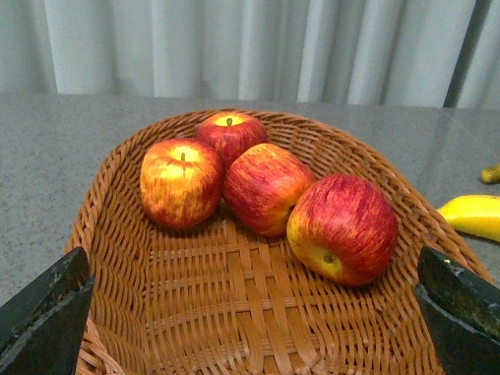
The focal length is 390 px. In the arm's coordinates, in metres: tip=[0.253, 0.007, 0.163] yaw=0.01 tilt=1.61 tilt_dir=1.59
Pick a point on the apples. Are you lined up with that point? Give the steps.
Apples: pixel (345, 227)
Spot straight below the gripper: below the image
Offset right in the image ≈ 0.074 m
Offset up in the image ≈ 0.112 m
Image right, in the arm's axes = (cos(yaw), sin(yaw)) = (cos(0.01), sin(0.01)) = (1.000, 0.010)
Image up, in the arm's axes = (-sin(yaw), cos(yaw)) = (-0.010, 1.000)
Move = offset right × image right + offset up × image up = 0.074 × (1.000, 0.010) + 0.112 × (-0.010, 1.000) = (0.073, 0.113) m
Goal = tip + move = (0.253, 0.007) + (0.073, 0.113) = (0.326, 0.120) m
Distance to move = √(0.073² + 0.113²) = 0.135 m
Lined up (within 0.02 m)? 0.135 ≥ 0.02, so no
